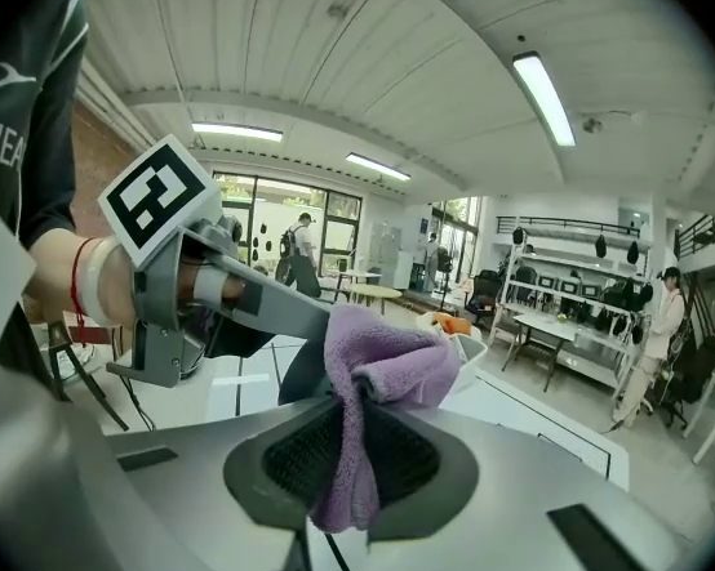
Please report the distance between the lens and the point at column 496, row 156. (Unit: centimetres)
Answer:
238.1
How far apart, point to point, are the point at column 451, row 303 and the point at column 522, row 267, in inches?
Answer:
67.8
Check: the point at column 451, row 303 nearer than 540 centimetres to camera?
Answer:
yes
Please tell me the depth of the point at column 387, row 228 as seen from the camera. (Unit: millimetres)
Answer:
4737
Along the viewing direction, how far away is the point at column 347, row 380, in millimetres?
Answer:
101
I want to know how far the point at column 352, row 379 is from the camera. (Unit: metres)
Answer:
0.101
